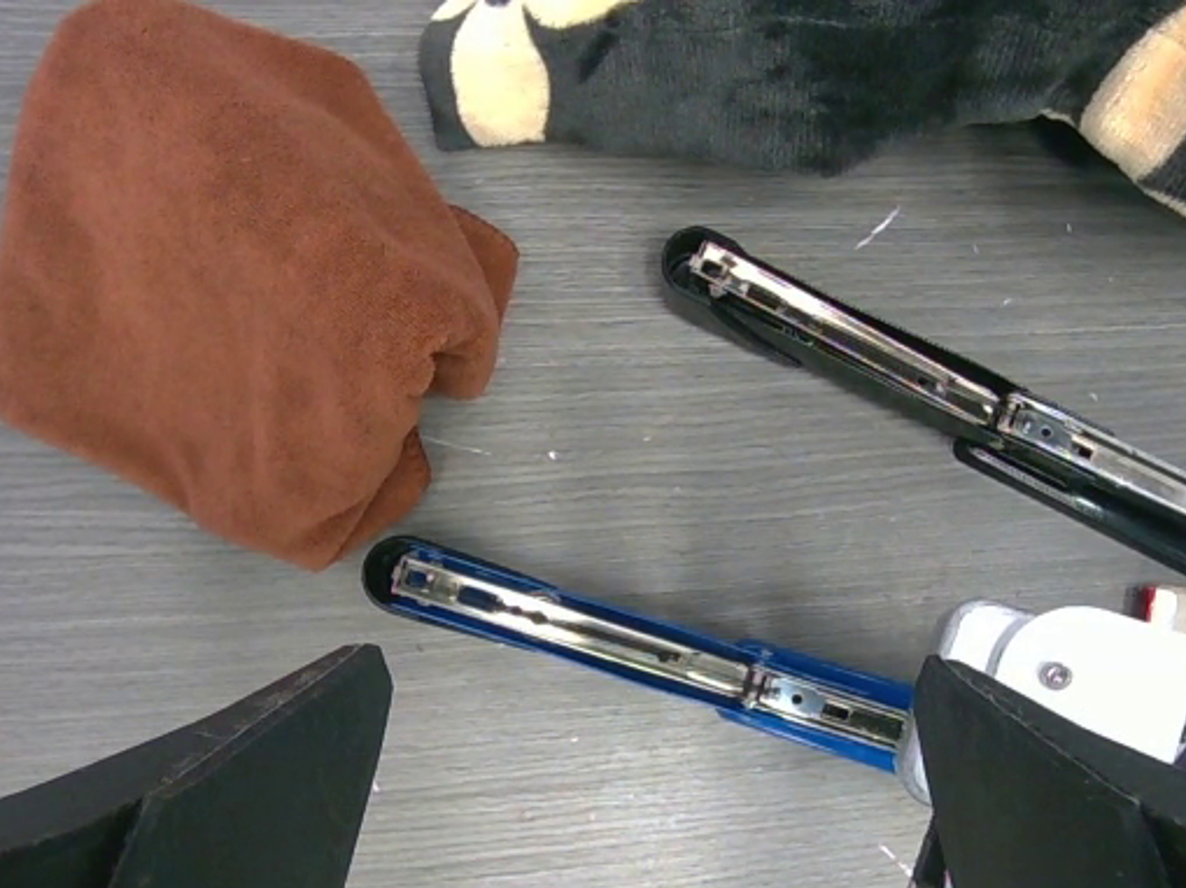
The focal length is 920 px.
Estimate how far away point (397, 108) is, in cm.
33.8
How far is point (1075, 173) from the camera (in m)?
0.378
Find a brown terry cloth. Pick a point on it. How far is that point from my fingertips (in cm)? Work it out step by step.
Where the fingertips would meet: at (648, 667), depth ≈ 14.9 cm
Brown terry cloth: at (238, 280), depth ≈ 25.7 cm
Forward = object depth - fingertip depth = 25.7 - 14.9 = 10.8 cm
Right of the fingertips ≈ -11.8 cm
Down from the fingertips ≈ -9.7 cm
Straight-line distance = √(forward² + right² + down²) = √(10.8² + (-11.8)² + (-9.7)²) = 18.7 cm
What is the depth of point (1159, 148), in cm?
28.7
